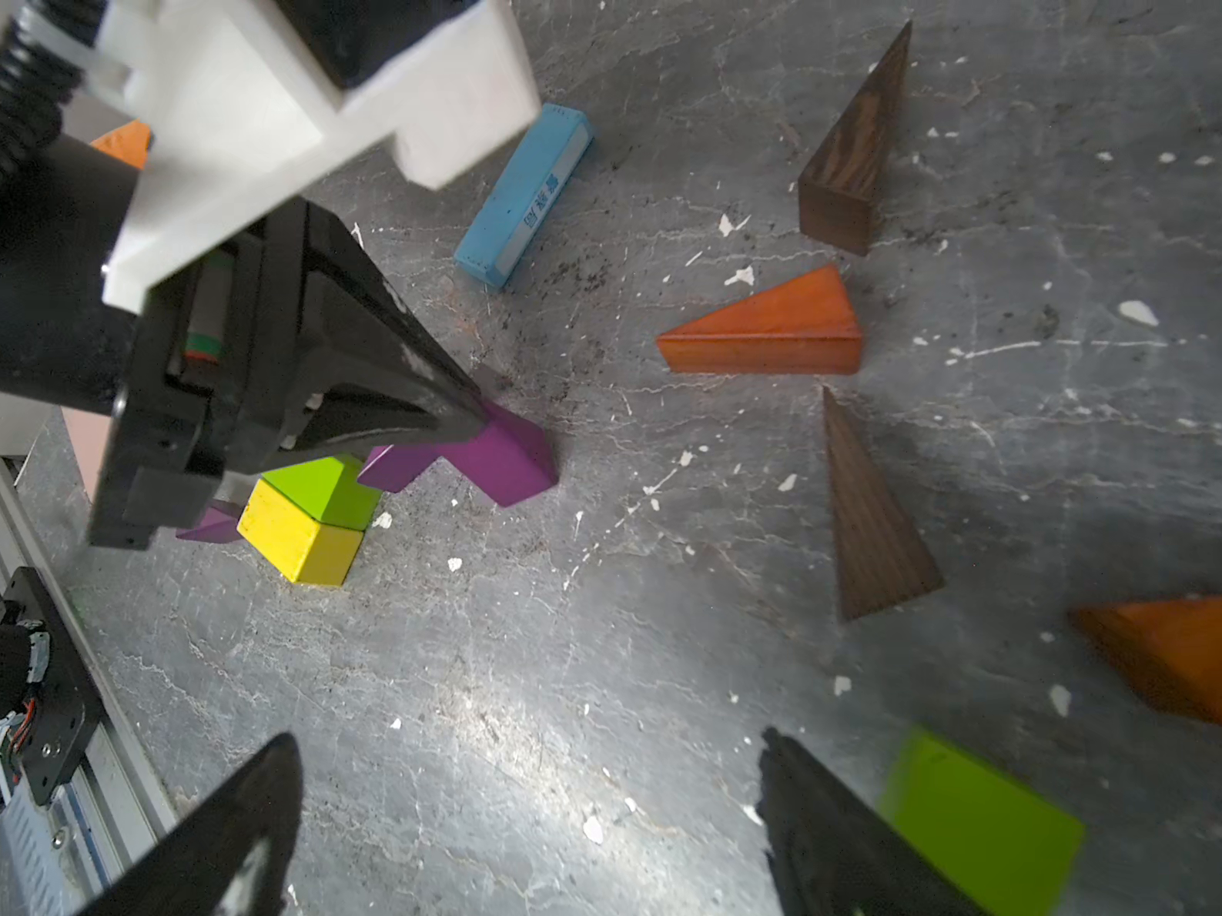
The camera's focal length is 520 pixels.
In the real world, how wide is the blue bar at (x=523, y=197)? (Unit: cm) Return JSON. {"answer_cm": 3.2}
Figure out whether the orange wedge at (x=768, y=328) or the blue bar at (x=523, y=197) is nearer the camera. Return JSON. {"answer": "orange wedge"}
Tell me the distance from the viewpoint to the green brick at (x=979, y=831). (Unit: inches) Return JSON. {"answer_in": 4.7}
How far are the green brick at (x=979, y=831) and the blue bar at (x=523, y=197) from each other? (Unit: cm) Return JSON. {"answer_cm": 26.5}
